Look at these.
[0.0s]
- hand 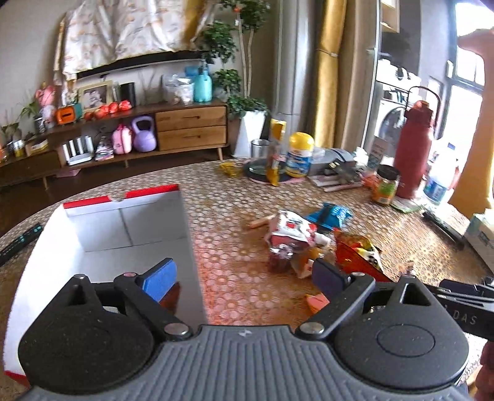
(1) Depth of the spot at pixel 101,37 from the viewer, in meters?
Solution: Roughly 1.14 metres
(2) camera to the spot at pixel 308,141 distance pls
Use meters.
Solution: Roughly 0.53 metres
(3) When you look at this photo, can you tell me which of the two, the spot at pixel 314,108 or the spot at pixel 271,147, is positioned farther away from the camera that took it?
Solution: The spot at pixel 314,108
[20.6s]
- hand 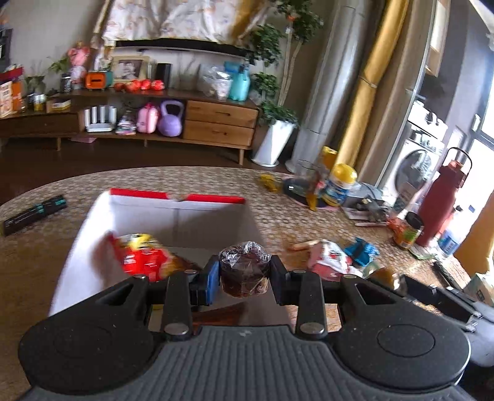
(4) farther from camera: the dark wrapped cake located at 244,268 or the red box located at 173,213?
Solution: The red box
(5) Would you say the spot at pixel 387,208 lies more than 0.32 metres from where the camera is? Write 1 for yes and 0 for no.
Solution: 1
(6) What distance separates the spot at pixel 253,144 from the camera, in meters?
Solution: Roughly 1.70 metres
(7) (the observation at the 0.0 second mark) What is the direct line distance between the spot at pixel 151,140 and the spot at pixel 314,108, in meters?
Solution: Roughly 1.21 metres
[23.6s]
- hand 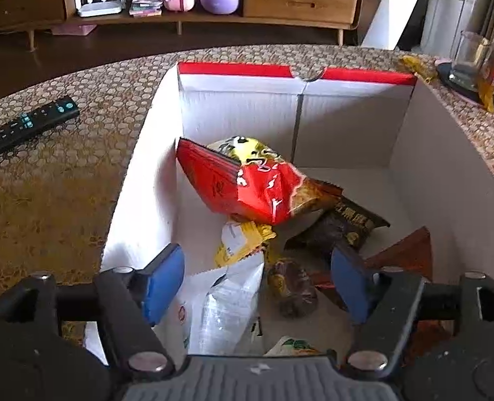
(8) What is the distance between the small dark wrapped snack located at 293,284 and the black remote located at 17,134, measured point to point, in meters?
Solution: Roughly 0.33 metres
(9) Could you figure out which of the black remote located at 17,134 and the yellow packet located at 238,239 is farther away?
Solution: The black remote
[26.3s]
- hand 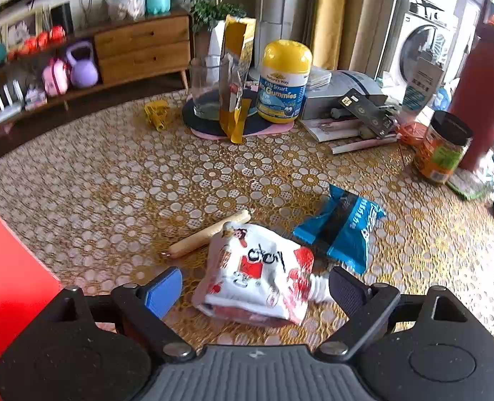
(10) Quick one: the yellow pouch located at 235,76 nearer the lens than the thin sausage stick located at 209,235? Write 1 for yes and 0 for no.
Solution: 0
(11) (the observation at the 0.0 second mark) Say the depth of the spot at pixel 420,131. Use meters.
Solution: Roughly 0.43 metres
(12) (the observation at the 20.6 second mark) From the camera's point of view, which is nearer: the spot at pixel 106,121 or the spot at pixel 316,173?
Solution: The spot at pixel 316,173
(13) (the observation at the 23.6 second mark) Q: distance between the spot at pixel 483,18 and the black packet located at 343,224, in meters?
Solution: Roughly 1.67 metres
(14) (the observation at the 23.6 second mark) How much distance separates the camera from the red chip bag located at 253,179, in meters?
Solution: Roughly 0.25 metres
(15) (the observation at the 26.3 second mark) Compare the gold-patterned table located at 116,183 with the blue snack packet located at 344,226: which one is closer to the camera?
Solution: The blue snack packet
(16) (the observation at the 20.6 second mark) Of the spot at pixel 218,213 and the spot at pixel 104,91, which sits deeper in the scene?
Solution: The spot at pixel 104,91
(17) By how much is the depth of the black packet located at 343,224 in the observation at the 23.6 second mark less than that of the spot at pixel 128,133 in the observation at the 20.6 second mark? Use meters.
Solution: 1.21 metres
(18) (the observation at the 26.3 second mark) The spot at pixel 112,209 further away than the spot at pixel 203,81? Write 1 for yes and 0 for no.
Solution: 0
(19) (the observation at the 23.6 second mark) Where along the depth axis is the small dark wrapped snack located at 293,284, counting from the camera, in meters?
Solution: Roughly 0.24 metres
